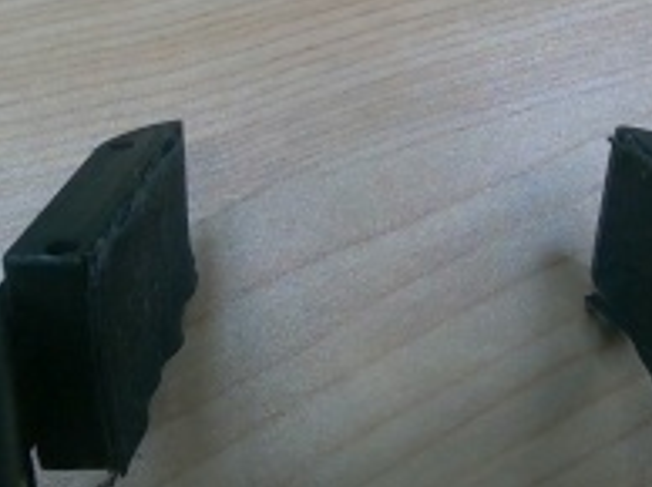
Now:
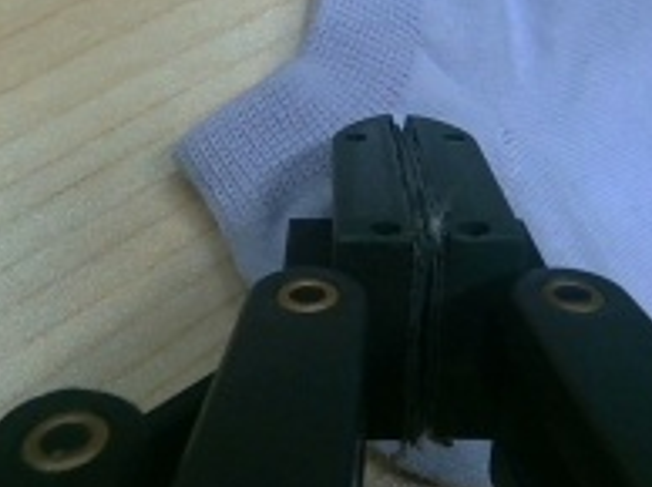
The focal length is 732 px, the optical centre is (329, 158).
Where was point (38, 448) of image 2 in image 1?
on the gripper
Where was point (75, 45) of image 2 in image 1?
out of view
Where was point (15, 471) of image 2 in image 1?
on the gripper
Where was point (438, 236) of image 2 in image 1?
on the gripper
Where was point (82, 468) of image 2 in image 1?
on the gripper
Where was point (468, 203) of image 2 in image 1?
on the gripper
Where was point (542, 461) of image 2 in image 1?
on the gripper
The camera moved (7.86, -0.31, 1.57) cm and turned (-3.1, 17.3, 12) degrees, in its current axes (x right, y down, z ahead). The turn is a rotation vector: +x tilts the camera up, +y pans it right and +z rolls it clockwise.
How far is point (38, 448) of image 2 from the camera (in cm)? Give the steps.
Match in image 1: it moves with the camera, so can't triangulate
Depth ≈ 5.7 cm
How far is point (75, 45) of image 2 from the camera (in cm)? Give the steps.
Match in image 1: out of view, so can't triangulate
Depth ≈ 11.8 cm
